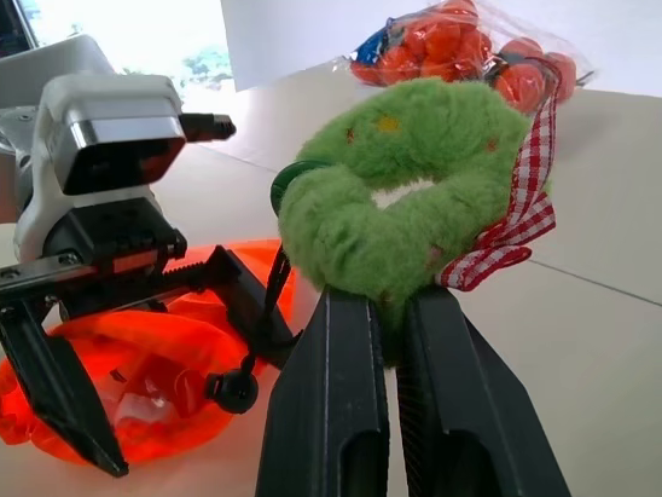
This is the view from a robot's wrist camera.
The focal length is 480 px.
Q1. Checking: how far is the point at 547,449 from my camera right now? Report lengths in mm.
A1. 60 millimetres

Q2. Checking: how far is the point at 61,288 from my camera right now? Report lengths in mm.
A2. 181 millimetres

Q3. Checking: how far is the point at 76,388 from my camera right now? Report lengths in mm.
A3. 151 millimetres

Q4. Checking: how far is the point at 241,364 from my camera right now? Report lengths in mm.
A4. 189 millimetres

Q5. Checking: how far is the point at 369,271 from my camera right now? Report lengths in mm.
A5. 80 millimetres

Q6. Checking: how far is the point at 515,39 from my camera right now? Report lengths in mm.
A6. 477 millimetres

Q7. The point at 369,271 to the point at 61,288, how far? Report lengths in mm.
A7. 148 millimetres

